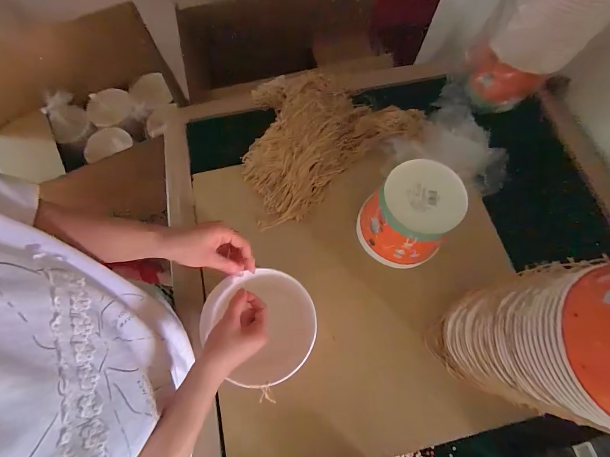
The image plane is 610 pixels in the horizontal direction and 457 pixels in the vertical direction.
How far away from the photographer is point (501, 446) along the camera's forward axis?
50.0cm

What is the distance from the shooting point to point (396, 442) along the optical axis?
0.496 meters

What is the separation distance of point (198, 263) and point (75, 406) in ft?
0.591

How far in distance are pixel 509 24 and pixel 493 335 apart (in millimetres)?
526

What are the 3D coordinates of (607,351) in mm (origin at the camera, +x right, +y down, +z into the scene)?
(265, 108, 264)

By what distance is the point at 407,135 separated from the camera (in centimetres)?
62.4

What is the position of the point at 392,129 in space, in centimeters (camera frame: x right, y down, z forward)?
(18.6, -21.0, 63.6)

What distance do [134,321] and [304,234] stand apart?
34.0 centimetres

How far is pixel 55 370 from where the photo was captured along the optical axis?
0.244m

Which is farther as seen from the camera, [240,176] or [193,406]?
[240,176]

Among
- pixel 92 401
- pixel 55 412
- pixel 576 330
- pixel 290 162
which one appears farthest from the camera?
pixel 290 162

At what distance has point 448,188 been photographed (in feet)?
1.561

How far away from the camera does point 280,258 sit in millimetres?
607

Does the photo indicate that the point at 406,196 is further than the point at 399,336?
No

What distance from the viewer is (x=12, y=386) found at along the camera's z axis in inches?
8.19

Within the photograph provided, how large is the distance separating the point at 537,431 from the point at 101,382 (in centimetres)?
64.9

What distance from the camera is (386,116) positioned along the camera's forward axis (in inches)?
25.59

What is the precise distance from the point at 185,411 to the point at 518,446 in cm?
53.3

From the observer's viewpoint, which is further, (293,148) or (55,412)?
(293,148)

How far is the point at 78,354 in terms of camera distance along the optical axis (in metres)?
0.265

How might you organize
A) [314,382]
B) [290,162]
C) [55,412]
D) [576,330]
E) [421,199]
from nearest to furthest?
1. [55,412]
2. [576,330]
3. [421,199]
4. [314,382]
5. [290,162]

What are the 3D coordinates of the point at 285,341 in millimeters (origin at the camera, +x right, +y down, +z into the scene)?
(-33, 196, 522)

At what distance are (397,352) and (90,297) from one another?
474 mm
